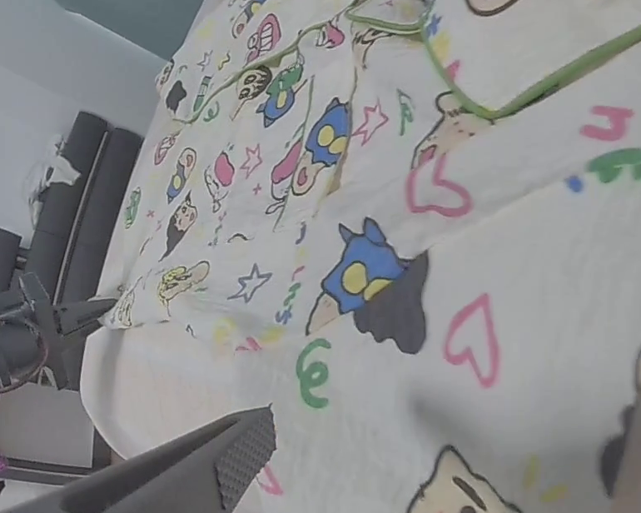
Which has more distance from the camera: the surface at x=451, y=450 or the surface at x=321, y=6?
surface at x=321, y=6
Which is nearer to the camera, would you say: the surface at x=454, y=367 or the surface at x=194, y=500?
surface at x=194, y=500
The surface at x=83, y=48 vs the surface at x=629, y=133, which is nearer the lens?
surface at x=629, y=133
